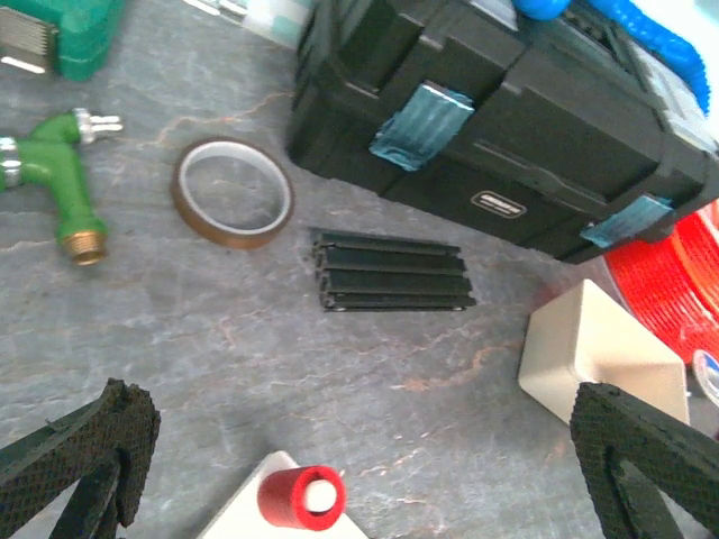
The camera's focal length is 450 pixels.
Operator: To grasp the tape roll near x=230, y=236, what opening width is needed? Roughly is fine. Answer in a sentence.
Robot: From the image, the width of the tape roll near x=230, y=236 is estimated at 9cm.
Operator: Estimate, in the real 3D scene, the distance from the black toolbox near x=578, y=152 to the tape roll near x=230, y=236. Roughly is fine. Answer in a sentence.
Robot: The distance of the black toolbox near x=578, y=152 from the tape roll near x=230, y=236 is about 28cm.
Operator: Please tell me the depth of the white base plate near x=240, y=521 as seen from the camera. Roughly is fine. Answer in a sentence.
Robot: The camera is separated from the white base plate near x=240, y=521 by 24cm.
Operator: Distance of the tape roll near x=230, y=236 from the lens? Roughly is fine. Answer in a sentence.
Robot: In camera coordinates, the tape roll near x=230, y=236 has a depth of 32cm.
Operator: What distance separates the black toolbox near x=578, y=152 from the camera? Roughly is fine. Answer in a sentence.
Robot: Relative to the camera, the black toolbox near x=578, y=152 sits at a depth of 37cm.
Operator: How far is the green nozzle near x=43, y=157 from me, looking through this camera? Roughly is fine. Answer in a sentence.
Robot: In camera coordinates, the green nozzle near x=43, y=157 has a depth of 25cm.
